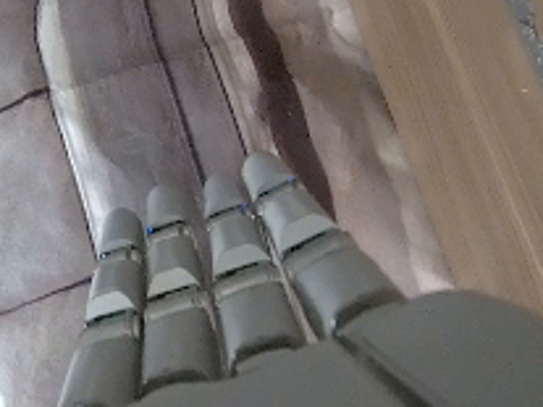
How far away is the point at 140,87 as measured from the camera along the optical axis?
0.584 meters

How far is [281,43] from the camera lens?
62.2cm

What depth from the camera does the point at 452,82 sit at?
469mm

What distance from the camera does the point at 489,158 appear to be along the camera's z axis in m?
0.448

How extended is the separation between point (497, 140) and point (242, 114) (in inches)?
9.42

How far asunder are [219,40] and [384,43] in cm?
15.5

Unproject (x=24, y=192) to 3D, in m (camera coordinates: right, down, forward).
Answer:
(-0.251, -0.011, 0.558)

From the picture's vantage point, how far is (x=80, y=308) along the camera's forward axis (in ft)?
1.740

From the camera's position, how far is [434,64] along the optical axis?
0.488 meters

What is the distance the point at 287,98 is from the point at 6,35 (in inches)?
11.67

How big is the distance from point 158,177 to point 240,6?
186mm

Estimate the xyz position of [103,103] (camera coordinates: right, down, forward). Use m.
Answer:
(-0.170, -0.093, 0.571)

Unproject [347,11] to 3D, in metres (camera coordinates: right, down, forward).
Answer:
(0.067, -0.177, 0.651)

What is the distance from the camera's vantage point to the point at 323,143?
0.600 metres

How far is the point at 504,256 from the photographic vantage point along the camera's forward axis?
47.2cm

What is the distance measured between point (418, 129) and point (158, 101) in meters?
0.237

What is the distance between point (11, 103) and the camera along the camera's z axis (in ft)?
1.841
